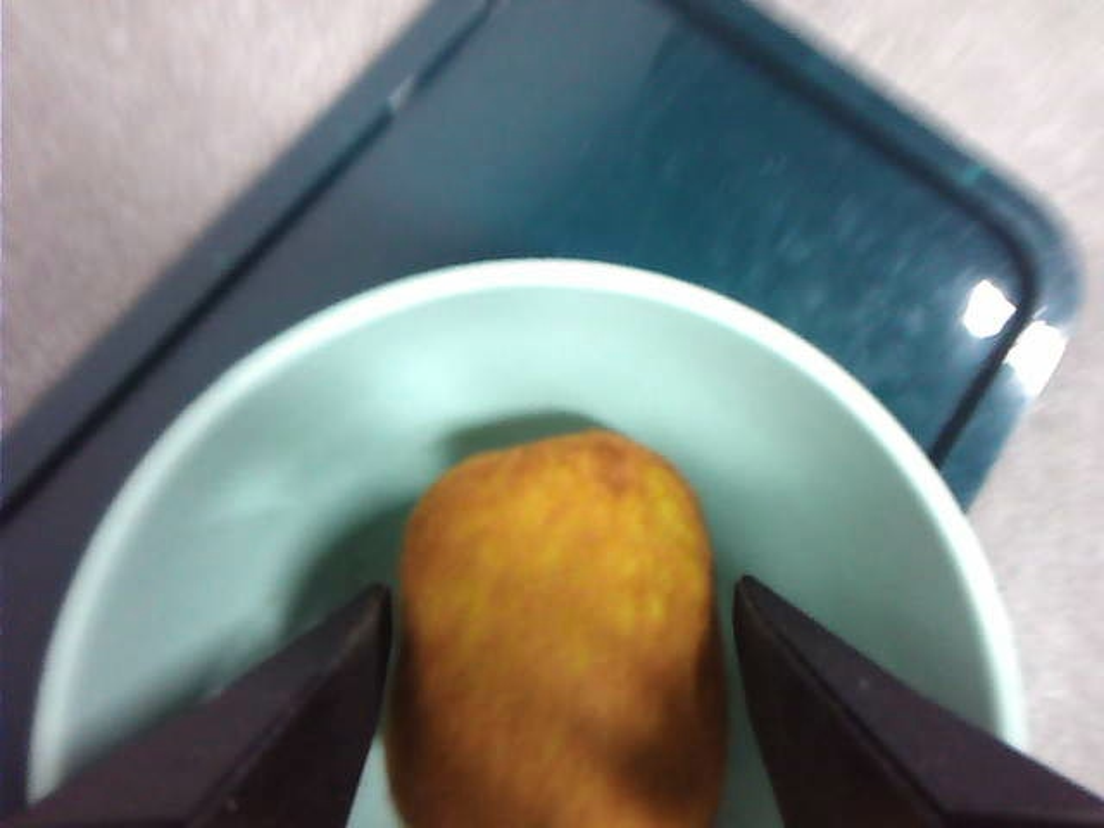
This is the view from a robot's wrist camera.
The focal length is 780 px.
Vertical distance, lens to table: 16.7 cm.
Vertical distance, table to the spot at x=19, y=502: 0.0 cm.
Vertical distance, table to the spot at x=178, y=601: 4.6 cm.
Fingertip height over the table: 4.1 cm.
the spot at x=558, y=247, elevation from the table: 0.0 cm.
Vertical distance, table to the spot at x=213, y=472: 5.3 cm.
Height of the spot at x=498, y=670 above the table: 5.8 cm.
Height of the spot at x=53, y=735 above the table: 6.1 cm.
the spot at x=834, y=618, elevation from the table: 4.0 cm.
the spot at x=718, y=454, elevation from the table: 3.3 cm.
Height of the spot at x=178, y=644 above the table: 4.4 cm.
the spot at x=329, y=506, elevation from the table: 2.3 cm.
